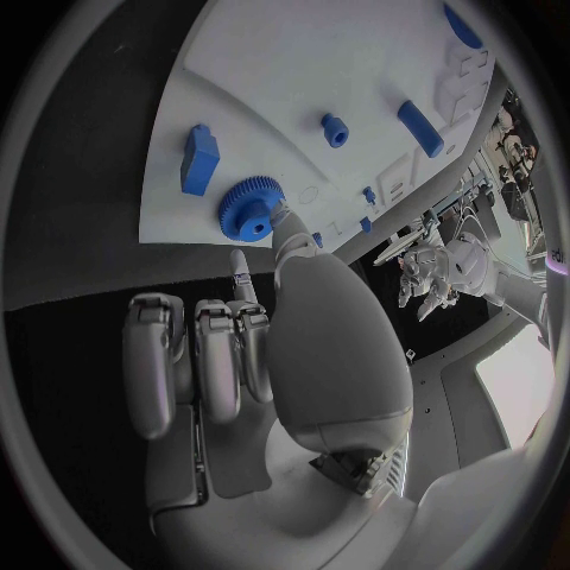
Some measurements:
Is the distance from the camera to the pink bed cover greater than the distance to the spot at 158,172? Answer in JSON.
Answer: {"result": null}
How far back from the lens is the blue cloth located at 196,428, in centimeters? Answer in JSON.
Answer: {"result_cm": null}
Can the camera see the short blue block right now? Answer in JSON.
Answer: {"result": true}
